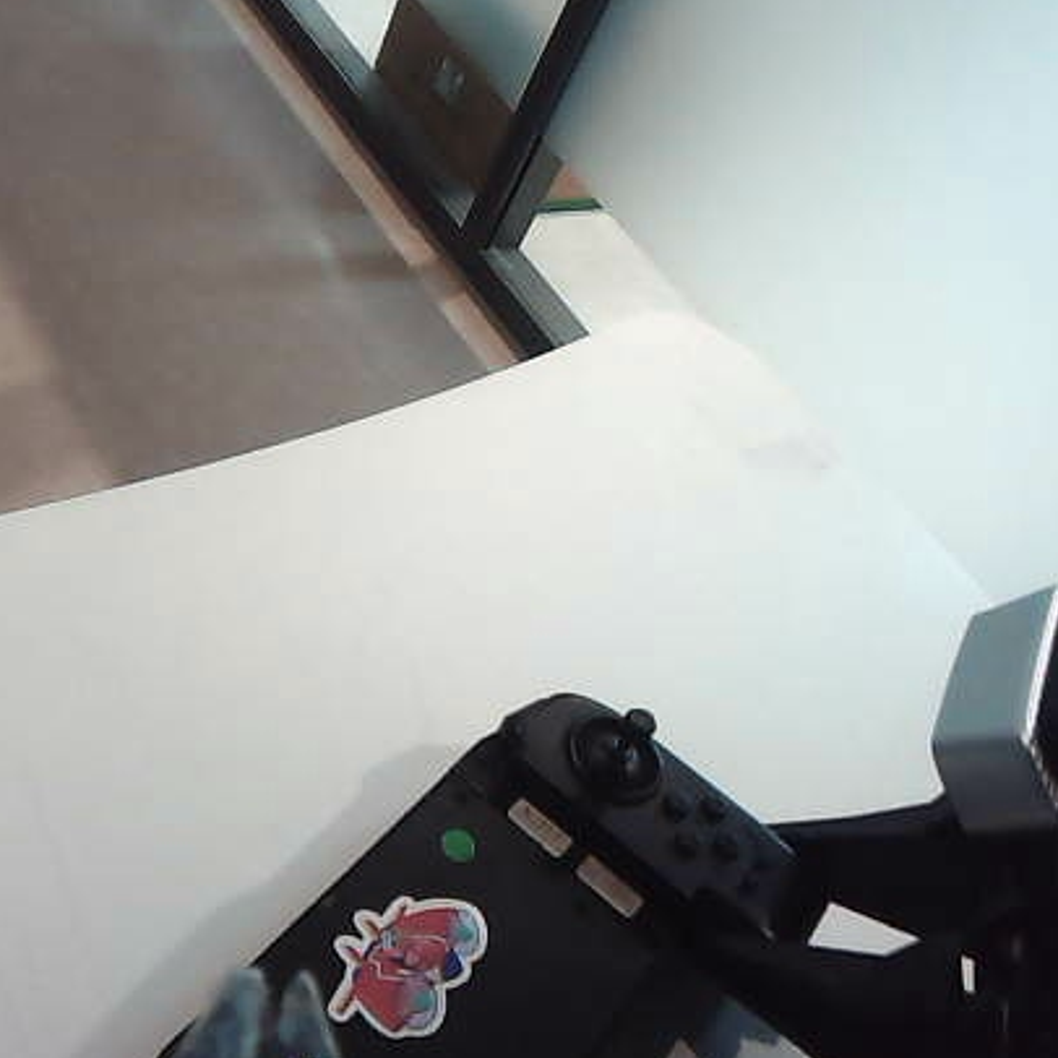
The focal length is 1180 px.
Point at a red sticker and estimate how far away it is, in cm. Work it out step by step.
Position in the image: (413, 952)
Endpoints: (401, 1039), (414, 901)
Apparent size = sqrt((414 - 401)^2 + (1039 - 901)^2) = 139 px
True size: about 3.7 cm
Depth = focal length * true size / apparent size = 1180 * 3.7 / 139 = 31.4 cm
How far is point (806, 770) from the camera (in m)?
0.455
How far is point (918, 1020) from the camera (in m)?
0.303
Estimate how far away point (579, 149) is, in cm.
148.3
